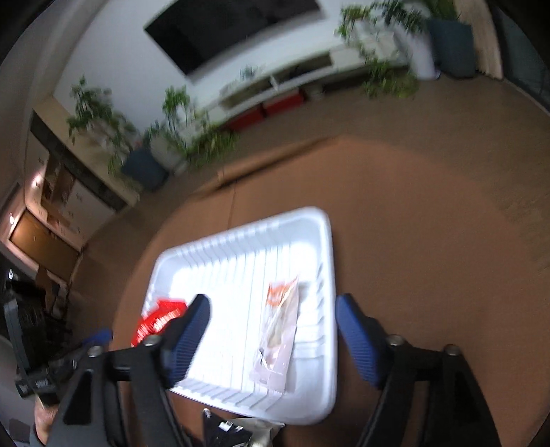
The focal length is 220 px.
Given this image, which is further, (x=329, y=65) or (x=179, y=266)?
(x=329, y=65)

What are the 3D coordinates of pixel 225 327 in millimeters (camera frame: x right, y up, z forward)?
(-57, -119, 224)

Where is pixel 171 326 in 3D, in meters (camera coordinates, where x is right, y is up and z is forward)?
(-0.044, -0.043, 0.078)

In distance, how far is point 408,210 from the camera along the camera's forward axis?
0.649ft

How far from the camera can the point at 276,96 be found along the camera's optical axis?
1.510m

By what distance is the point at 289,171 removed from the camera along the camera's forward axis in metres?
0.335

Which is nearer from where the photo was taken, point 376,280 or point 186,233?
point 376,280

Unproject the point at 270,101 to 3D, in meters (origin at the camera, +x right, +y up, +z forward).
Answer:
(-0.037, 0.978, 1.546)

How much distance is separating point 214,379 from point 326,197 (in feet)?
0.839

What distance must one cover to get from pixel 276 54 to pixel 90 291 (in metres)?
3.171

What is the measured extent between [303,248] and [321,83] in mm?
1681

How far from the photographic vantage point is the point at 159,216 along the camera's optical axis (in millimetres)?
1656

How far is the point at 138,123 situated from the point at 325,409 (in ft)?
7.974

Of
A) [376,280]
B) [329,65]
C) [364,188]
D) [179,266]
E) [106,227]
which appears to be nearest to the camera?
[376,280]

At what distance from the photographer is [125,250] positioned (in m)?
1.741

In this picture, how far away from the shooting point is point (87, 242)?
309.0 centimetres

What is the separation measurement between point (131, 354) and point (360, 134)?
1207mm

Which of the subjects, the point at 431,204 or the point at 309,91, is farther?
the point at 309,91

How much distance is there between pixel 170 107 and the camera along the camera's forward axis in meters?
1.511

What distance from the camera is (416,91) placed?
1.027m

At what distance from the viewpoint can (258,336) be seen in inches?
7.86

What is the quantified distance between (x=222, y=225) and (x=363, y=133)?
39.45 inches

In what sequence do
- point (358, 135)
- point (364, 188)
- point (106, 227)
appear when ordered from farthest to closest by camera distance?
point (106, 227), point (358, 135), point (364, 188)
